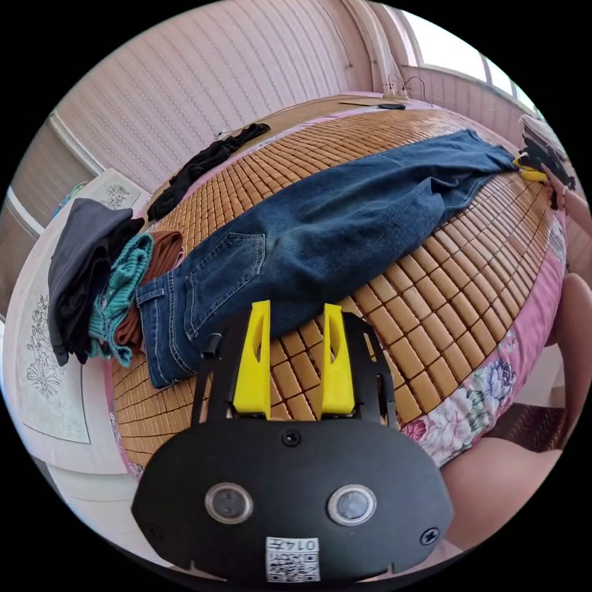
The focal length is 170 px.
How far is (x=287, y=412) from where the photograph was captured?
18.1 cm

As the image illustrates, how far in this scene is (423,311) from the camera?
0.570 ft

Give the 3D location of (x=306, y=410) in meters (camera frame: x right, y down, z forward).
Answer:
(0.011, 0.124, 0.176)

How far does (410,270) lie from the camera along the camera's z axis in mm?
196

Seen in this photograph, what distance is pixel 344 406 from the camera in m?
0.06

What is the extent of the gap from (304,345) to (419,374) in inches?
5.40

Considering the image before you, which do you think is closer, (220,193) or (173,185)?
(220,193)

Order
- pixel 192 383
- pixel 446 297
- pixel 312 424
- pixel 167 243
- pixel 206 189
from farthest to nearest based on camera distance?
pixel 206 189 → pixel 167 243 → pixel 192 383 → pixel 446 297 → pixel 312 424

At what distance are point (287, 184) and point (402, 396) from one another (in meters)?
0.45

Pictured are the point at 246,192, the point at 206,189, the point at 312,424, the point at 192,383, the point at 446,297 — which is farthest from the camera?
the point at 206,189

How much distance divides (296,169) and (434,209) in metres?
0.35

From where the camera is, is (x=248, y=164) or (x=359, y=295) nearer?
(x=359, y=295)

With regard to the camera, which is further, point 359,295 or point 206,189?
point 206,189

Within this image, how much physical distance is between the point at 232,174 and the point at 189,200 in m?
0.22

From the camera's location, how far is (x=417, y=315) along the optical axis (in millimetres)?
175

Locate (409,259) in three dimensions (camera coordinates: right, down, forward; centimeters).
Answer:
(15.1, -5.7, 20.1)

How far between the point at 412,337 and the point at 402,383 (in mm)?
52

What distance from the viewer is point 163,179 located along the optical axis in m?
1.13

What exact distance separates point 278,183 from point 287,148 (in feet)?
0.86

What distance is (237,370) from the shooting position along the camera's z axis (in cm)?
7.3

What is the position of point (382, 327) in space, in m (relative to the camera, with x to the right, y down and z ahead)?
(0.097, 0.029, 0.184)

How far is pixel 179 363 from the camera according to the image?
0.705 feet

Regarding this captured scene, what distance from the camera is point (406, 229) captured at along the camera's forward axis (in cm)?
17.7
